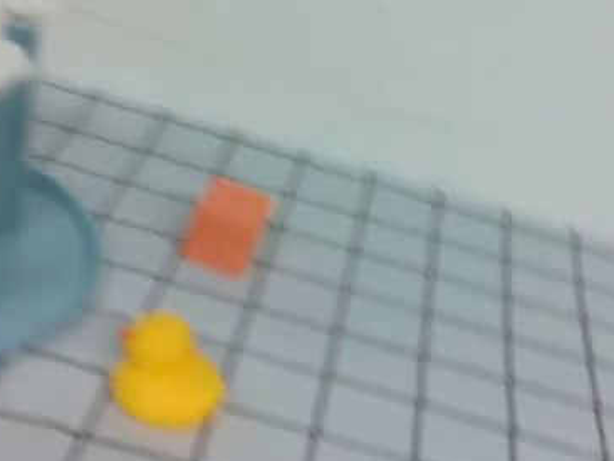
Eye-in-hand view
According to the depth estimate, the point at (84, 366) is 47.3 cm from the camera.
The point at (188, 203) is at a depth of 60.3 cm.
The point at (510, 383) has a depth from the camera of 54.8 cm.
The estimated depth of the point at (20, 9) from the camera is 45.4 cm.
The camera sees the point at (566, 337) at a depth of 59.6 cm.
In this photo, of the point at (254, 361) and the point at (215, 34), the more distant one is the point at (215, 34).
